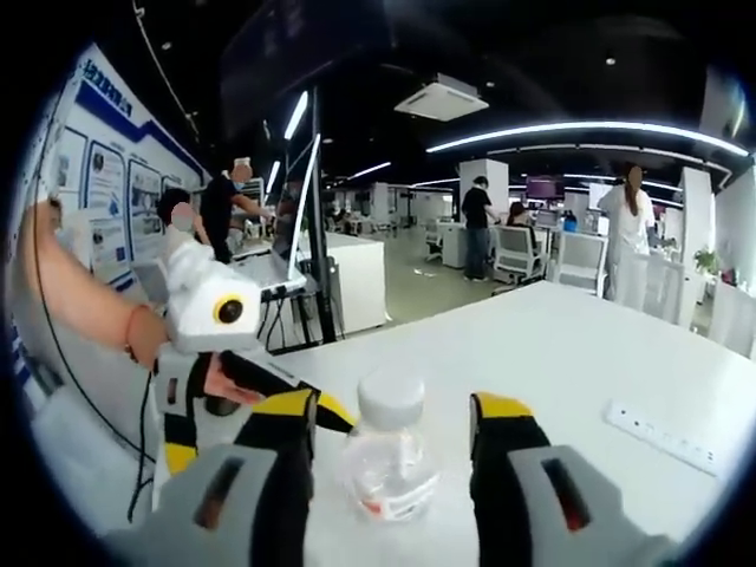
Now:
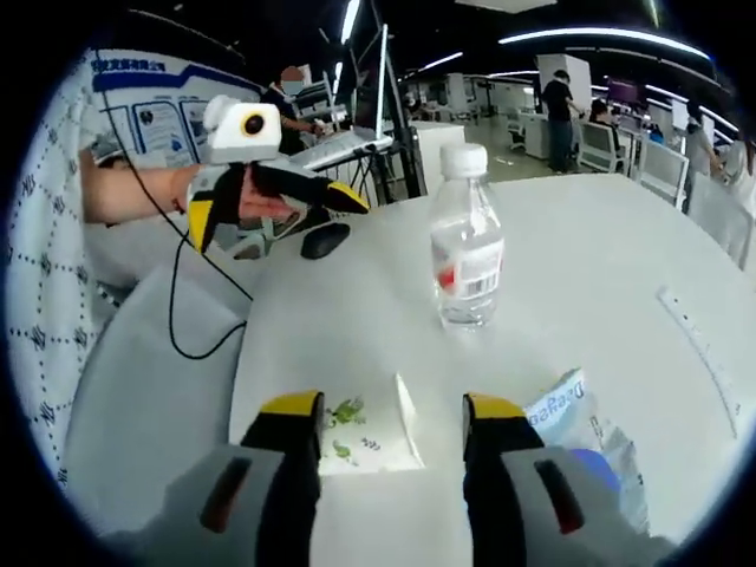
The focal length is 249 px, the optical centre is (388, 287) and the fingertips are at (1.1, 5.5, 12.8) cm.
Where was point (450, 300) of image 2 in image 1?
[377, 518]
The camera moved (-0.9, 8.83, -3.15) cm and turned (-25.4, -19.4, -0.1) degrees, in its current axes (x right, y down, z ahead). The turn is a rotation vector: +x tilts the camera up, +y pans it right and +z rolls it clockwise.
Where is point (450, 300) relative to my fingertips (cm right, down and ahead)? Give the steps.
In image 1: (377, 518)
Lens distortion: too large to triangulate
Estimated depth ≈ 20.4 cm
Right of the camera = (x - centre x) * depth / focal length = (450 - 388) * 20.4 / 249 = 5.1 cm
Down from the camera = (y - centre y) * depth / focal length = (300 - 287) * 20.4 / 249 = 1.1 cm
From the fingertips = (right, down, depth) - fingertips = (5.1, 1.1, 20.4) - (1.1, 5.5, 12.8) = (4.0, -4.4, 7.6) cm
Between the fingers? no
